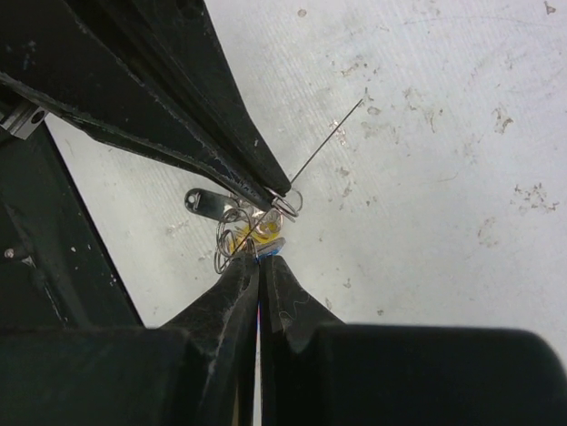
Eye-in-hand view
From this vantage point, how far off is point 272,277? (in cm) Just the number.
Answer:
11.4
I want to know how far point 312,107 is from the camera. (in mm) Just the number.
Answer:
331
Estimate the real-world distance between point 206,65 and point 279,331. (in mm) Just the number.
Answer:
73
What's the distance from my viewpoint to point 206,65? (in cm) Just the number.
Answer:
10.7
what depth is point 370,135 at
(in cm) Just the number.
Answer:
33.2
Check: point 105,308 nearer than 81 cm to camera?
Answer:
Yes.
